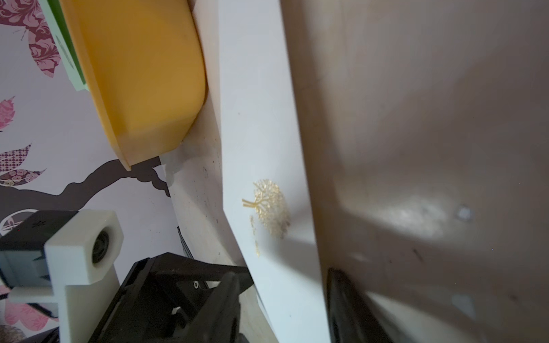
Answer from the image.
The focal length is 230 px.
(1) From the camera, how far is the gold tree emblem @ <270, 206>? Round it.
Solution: 12 cm
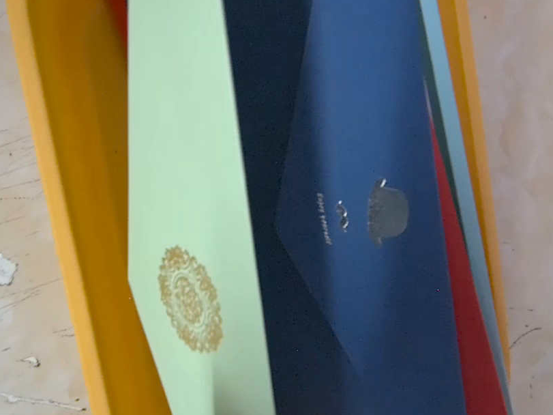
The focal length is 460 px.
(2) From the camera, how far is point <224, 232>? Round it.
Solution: 10 cm
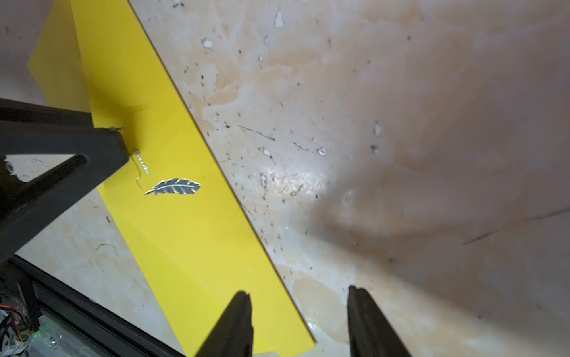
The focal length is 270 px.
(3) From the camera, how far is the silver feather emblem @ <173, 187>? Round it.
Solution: 15 cm
